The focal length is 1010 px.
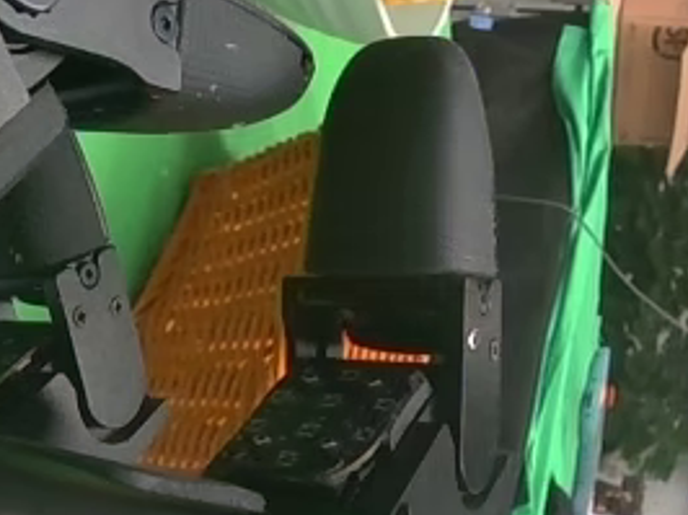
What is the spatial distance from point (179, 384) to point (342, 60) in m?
0.324

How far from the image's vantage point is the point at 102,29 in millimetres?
100

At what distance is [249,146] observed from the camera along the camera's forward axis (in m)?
0.501

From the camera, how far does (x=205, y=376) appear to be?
0.346m

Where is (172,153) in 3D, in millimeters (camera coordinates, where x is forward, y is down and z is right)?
(422, -42, -71)

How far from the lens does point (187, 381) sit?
35.0cm

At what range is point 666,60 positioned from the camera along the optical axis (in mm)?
2306

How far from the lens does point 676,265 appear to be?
4441 mm

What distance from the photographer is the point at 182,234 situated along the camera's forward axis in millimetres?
422

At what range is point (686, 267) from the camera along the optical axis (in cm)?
443.2

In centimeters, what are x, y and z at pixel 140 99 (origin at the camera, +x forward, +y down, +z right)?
(11.3, -1.7, -2.3)

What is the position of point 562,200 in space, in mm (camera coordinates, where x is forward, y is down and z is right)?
(1184, -65, 255)

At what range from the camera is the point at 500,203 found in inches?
46.65
